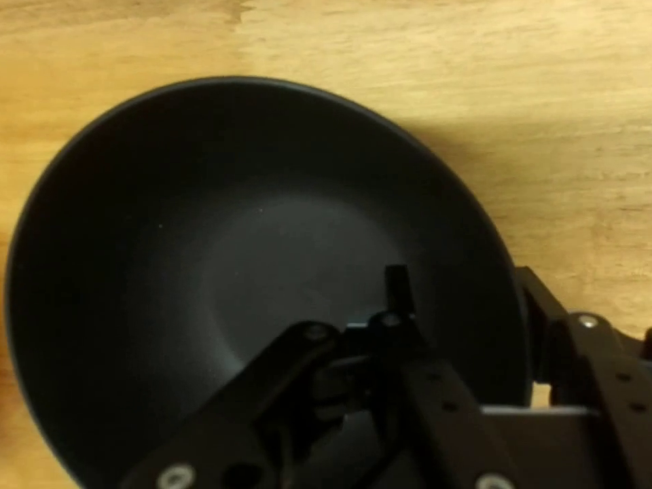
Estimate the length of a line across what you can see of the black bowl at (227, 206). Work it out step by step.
Physical span: about 15.3 cm
Opposite edges: (6, 313), (486, 216)
Span in the image = sqrt((486 - 6)^2 + (313 - 216)^2) = 490 px
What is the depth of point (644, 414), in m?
0.09
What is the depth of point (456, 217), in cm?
15.7
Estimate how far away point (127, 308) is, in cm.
19.7
